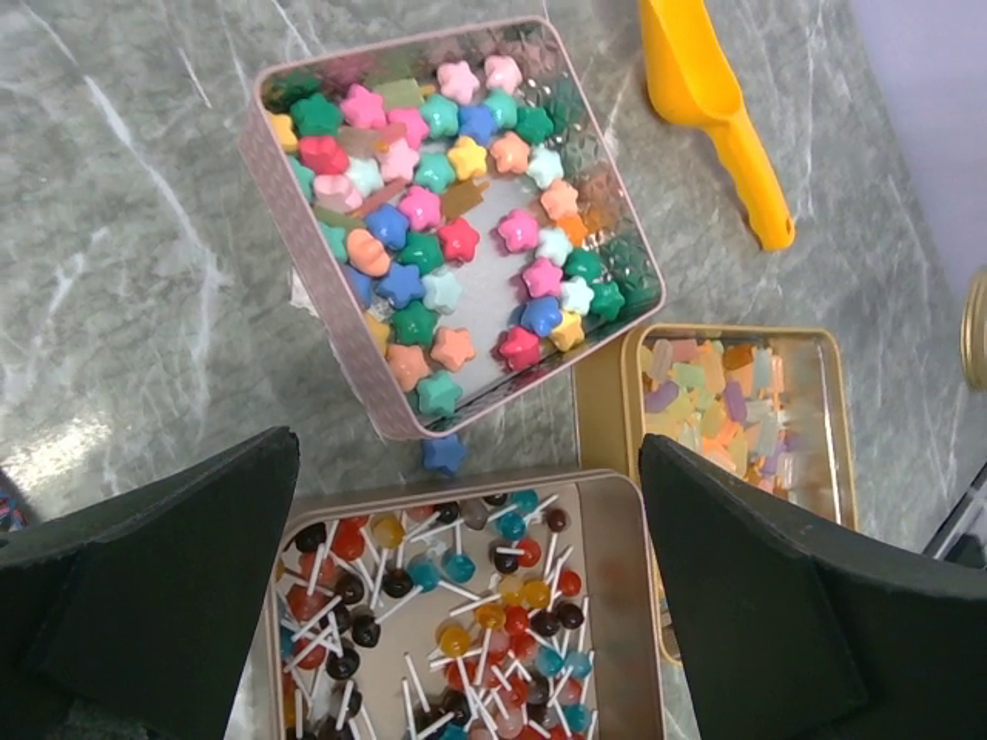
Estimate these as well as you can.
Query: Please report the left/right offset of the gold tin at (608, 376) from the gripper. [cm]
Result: Right 6.9 cm.
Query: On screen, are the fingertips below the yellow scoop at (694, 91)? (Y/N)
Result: Y.
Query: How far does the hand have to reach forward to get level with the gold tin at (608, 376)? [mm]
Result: 131 mm.
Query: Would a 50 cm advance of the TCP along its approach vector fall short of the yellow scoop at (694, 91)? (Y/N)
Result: N.
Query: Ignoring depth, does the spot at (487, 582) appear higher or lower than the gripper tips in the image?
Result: Lower.
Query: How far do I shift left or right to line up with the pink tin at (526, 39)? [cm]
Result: Right 2.2 cm.
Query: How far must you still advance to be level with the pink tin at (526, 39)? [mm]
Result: 274 mm.
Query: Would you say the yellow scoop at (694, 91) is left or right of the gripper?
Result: Right.
